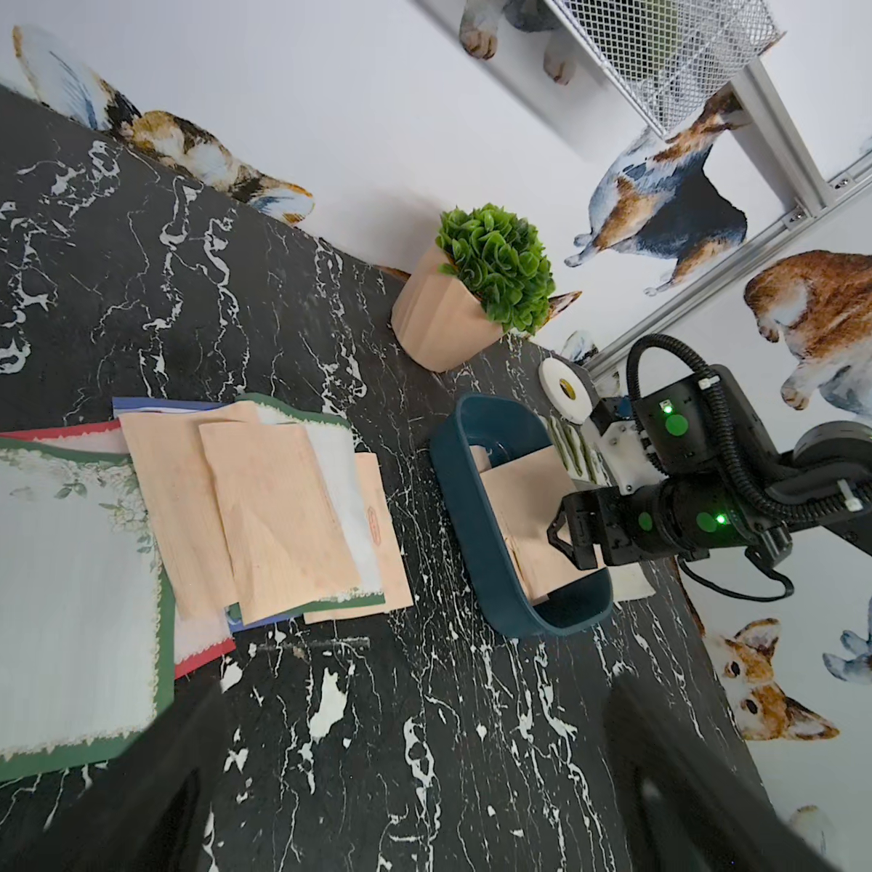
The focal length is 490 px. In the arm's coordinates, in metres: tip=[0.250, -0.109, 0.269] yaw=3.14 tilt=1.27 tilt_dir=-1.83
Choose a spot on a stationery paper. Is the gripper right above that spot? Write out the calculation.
Stationery paper: at (29, 685)
Going straight down, the gripper lands at: (106, 808)
Offset right in the image ~ -0.054 m
Offset up in the image ~ 0.043 m
Image right, in the arm's axes = (cos(yaw), sin(yaw)) = (cos(3.14), sin(3.14)) = (-1.000, 0.002)
Image up, in the arm's axes = (-sin(yaw), cos(yaw)) = (-0.002, -1.000)
Move = offset right * image right + offset up * image up = -0.054 * (-1.000, 0.002) + 0.043 * (-0.002, -1.000) = (0.054, -0.043) m
New position = tip + move = (0.250, -0.109) + (0.054, -0.043) = (0.304, -0.152) m
Length of the move = sqrt(0.054**2 + (-0.043)**2) = 0.069 m
Lined up (within 0.02 m)? 0.069 >= 0.02, so no
